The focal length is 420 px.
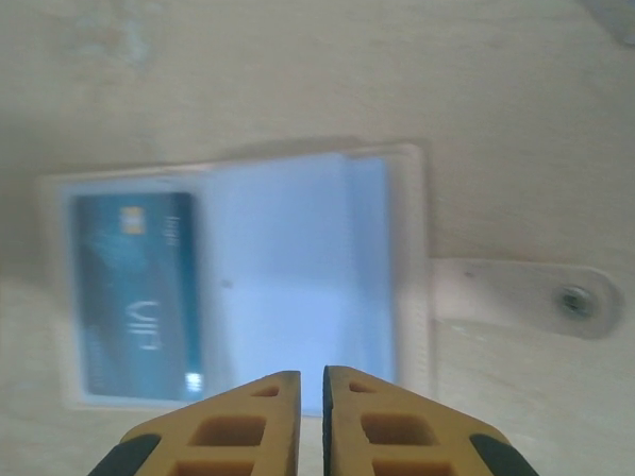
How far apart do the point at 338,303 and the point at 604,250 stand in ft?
0.304

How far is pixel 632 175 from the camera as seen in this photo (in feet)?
0.448

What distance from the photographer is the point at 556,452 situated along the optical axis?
0.149 metres

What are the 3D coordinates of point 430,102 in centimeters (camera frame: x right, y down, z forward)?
(4.0, -4.8, 14.8)

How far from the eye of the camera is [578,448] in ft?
0.484

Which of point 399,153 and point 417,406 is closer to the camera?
point 417,406

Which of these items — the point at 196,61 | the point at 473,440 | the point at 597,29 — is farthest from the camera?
the point at 196,61

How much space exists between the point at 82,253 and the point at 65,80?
0.076 m

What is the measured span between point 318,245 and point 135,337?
3.56 inches

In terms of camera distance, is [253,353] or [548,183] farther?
[253,353]

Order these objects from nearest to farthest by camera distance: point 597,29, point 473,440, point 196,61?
point 473,440, point 597,29, point 196,61

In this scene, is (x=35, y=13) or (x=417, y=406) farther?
(x=35, y=13)

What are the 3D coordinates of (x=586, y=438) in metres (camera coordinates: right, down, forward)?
(0.094, 0.070, 0.147)

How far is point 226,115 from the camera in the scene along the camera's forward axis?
0.165 meters

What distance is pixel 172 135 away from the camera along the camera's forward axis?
0.171 metres

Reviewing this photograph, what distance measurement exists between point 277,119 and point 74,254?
0.109 m

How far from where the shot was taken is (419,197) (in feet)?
0.497

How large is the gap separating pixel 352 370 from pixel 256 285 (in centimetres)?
8.4

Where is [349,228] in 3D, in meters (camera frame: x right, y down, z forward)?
(0.012, -0.003, 0.156)

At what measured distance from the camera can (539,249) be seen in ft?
0.474

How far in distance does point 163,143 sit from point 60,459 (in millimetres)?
160

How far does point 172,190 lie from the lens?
0.563ft

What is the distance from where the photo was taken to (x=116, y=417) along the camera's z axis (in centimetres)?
19.0
